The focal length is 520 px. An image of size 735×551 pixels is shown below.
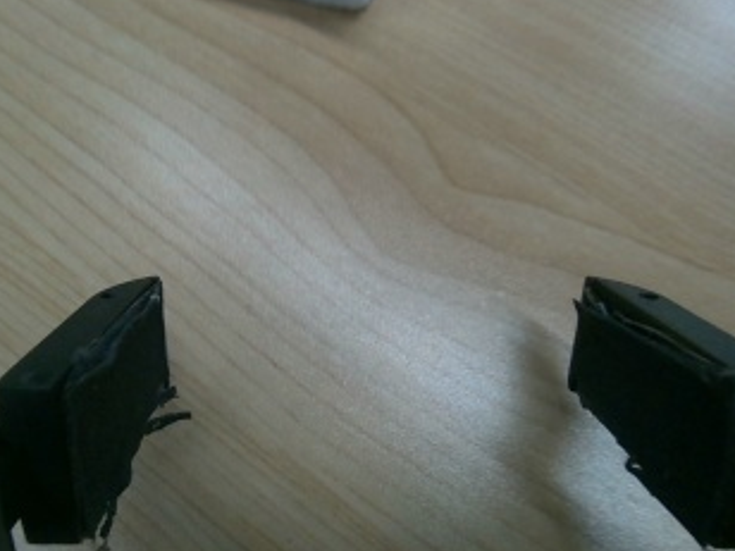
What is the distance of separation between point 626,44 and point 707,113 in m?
0.03

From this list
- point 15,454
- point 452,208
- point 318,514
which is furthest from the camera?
point 452,208

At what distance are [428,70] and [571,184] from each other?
0.158 feet

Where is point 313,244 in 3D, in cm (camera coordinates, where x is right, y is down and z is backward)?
(-1.3, -0.7, -12.3)

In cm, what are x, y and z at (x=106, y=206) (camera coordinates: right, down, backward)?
(-6.5, -1.7, -12.5)

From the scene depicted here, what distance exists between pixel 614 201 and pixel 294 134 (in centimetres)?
8.0

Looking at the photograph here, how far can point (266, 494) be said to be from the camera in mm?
104

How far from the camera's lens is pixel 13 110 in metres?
0.13

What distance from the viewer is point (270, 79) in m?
0.14

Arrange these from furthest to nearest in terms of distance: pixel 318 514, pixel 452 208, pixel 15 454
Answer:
pixel 452 208
pixel 318 514
pixel 15 454

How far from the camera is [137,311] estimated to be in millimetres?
80

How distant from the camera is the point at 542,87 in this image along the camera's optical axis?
140 mm

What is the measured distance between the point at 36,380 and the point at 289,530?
62mm

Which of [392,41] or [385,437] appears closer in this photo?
[385,437]

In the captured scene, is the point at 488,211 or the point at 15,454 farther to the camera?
the point at 488,211

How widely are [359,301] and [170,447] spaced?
51 millimetres

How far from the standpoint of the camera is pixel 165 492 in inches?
4.06

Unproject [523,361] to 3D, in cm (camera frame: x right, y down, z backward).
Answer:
(3.3, 1.9, -11.5)

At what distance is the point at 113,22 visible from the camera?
0.14m

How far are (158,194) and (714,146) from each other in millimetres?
139

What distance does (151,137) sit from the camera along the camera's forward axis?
0.13 m

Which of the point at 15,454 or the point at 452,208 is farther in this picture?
the point at 452,208

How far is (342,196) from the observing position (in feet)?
0.42
